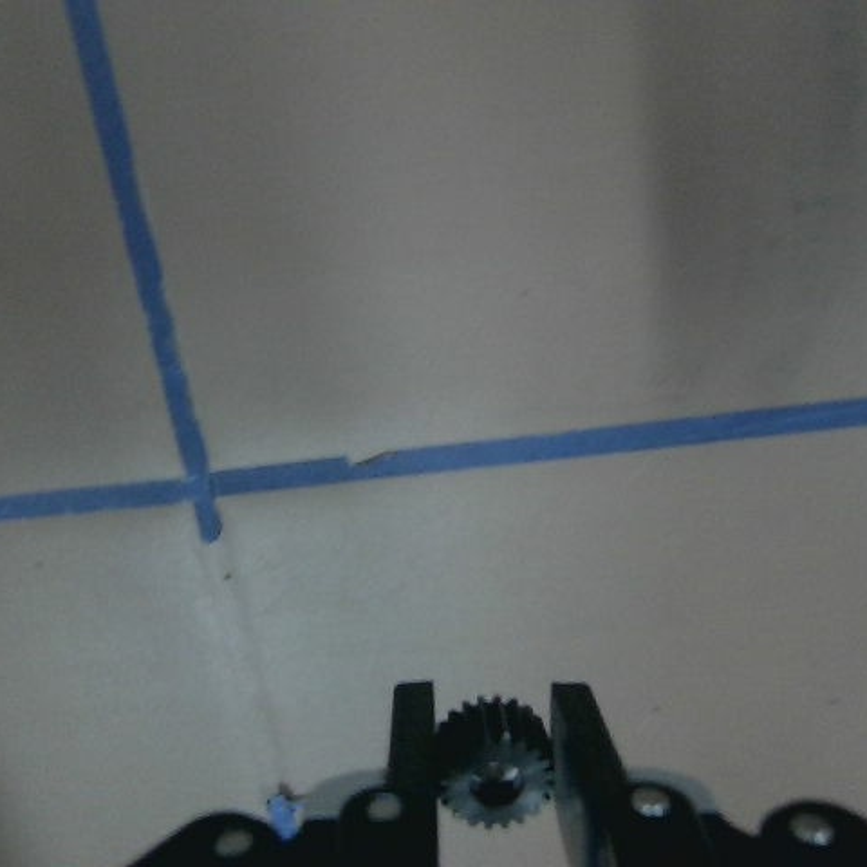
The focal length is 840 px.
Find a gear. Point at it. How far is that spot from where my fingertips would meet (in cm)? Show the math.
Where the fingertips would meet: pixel (491, 736), depth ≈ 16.0 cm
Gear: pixel (492, 741), depth ≈ 13.7 cm
Ahead = object depth - fingertip depth = 13.7 - 16.0 = -2.3 cm
Right of the fingertips ≈ -0.2 cm
Down from the fingertips ≈ -0.8 cm
Total distance = sqrt(ahead^2 + right^2 + down^2) = sqrt((-2.3)^2 + (-0.2)^2 + (-0.8)^2) = 2.4 cm
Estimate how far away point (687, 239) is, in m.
0.263
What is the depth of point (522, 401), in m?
0.283
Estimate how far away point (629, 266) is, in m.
0.267
